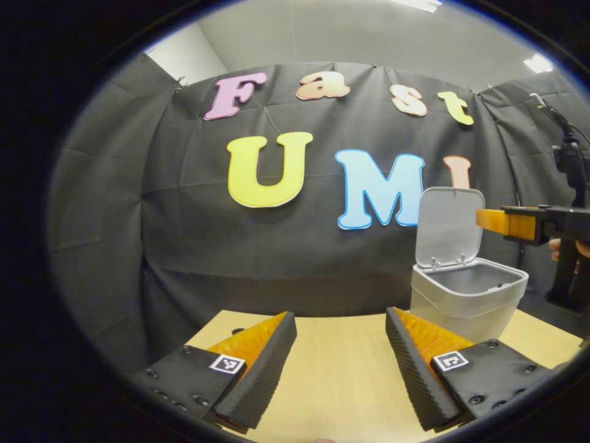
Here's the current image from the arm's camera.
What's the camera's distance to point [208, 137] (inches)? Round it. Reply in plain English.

From where the picture was taken, point [208, 137] is about 28 in away.

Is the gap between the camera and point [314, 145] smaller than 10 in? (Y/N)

N

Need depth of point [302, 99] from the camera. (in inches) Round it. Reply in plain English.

The camera's distance to point [302, 99] comes out to 26 in.

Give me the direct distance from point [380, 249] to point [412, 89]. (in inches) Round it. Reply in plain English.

The vector from point [380, 249] to point [412, 89] has a length of 33 in.

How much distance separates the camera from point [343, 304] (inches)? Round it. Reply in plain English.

Point [343, 304] has a depth from the camera of 25 in.

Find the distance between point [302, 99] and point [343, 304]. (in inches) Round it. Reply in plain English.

Point [343, 304] lies at a distance from point [302, 99] of about 36 in.

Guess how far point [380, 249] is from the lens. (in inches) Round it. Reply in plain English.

The z-distance from the camera to point [380, 249] is 25 in.

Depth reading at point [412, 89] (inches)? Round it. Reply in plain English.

From the lens, point [412, 89] is about 23 in away.

